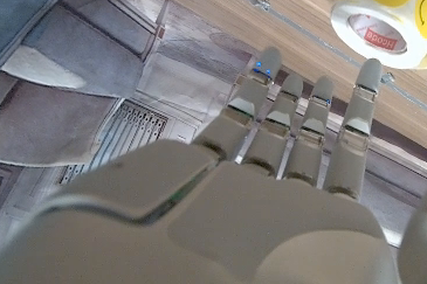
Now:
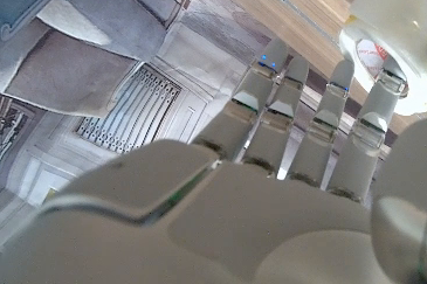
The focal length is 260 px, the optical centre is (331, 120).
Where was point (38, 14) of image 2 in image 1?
[2, 67]
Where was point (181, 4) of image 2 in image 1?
[156, 33]
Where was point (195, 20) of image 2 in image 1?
[173, 48]
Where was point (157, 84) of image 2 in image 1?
[141, 119]
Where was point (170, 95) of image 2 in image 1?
[156, 127]
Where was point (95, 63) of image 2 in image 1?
[71, 108]
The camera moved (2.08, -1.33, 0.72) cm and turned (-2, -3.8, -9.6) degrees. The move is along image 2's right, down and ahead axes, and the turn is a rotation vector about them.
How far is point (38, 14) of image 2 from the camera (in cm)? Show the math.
Match in image 1: (2, 67)
Lens distortion: small, but non-square pixels can throw off triangulation
Estimated depth: about 48.9 cm
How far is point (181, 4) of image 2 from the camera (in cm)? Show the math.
Match in image 1: (156, 33)
Lens distortion: small, but non-square pixels can throw off triangulation
Estimated depth: about 53.6 cm
